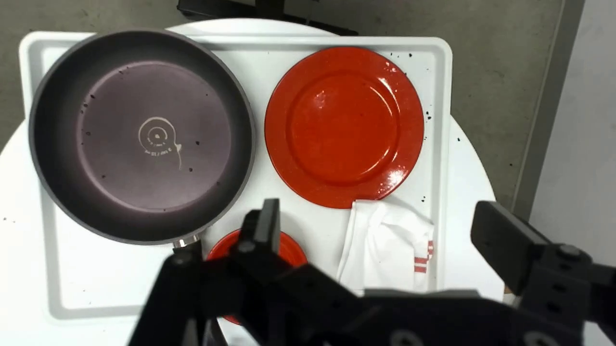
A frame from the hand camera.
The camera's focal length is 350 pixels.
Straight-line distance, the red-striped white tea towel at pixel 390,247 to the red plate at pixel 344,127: 20.8 cm.
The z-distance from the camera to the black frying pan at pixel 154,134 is 55.3 cm.
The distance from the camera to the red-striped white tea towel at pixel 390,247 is 56.7 cm.
